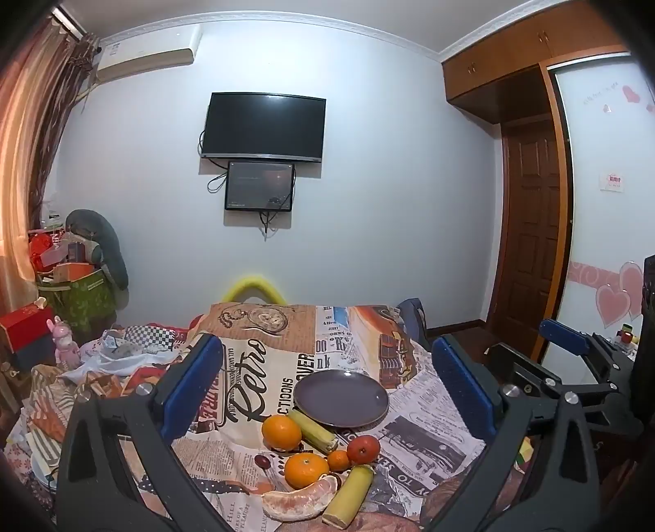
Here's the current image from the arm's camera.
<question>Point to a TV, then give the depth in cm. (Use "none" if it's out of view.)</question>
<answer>[264, 127], 129.8 centimetres</answer>
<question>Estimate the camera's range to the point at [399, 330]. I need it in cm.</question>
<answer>Looks like 79.7 centimetres.</answer>
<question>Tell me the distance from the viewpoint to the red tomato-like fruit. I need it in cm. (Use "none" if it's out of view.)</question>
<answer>It's 28.5 centimetres away.</answer>
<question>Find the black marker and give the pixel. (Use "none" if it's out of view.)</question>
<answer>none</answer>
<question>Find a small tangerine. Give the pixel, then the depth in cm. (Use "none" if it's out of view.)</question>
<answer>[339, 459], 29.0 centimetres</answer>
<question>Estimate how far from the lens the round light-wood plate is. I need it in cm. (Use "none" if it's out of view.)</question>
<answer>none</answer>
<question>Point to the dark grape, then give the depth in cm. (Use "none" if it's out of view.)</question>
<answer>[263, 461], 28.3 centimetres</answer>
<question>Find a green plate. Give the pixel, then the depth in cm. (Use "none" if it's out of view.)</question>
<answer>none</answer>
